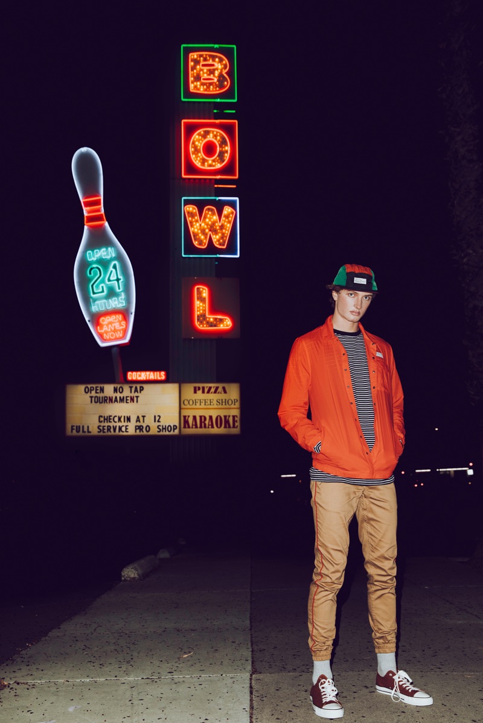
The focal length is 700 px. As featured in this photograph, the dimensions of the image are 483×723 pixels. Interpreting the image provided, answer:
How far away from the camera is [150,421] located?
18.7 metres

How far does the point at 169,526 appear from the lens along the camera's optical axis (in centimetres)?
1866

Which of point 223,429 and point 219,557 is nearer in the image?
point 219,557

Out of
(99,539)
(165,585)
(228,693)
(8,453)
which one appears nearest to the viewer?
(228,693)

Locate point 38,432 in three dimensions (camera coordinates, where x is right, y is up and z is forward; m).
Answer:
(-8.86, -3.11, 30.75)

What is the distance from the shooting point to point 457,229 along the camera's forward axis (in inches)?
358

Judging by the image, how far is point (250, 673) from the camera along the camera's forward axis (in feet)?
13.9

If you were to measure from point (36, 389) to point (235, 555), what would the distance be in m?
22.1

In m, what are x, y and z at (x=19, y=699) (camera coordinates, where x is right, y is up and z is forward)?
(-1.22, -1.86, 3.89)

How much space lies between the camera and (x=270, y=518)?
1081 inches

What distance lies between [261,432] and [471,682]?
2630 inches

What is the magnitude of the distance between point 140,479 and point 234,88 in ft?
39.8

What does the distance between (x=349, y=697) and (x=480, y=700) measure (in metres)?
0.67

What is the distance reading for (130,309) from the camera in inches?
782

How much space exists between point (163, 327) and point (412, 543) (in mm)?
9946

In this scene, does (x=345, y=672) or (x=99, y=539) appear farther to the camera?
(x=99, y=539)

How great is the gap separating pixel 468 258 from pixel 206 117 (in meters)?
14.1

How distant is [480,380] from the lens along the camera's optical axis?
8.80m

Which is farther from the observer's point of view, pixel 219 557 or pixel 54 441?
pixel 54 441

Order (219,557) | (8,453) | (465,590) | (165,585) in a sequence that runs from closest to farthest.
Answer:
(465,590)
(165,585)
(219,557)
(8,453)

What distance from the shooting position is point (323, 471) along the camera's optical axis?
12.7 ft

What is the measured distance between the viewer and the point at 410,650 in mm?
4570

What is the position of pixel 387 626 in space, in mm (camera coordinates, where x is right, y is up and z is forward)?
(785, -1426, 3793)
